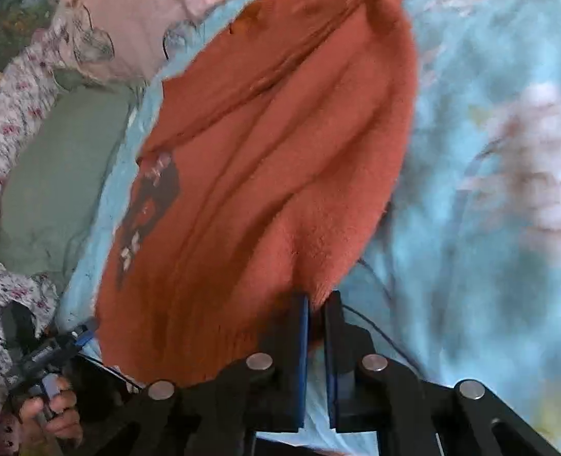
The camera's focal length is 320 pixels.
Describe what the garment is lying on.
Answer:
The garment is lying on a light blue patterned sheet.
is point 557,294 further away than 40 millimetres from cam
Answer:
Yes
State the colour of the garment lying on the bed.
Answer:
Rust orange
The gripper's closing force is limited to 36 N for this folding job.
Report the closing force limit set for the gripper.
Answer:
36 N
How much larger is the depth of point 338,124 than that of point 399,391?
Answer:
95 millimetres
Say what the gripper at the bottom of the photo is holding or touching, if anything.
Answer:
The gripper is touching the edge of the rust-orange garment, which appears pinched between its black fingers.
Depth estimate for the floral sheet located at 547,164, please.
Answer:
78 millimetres
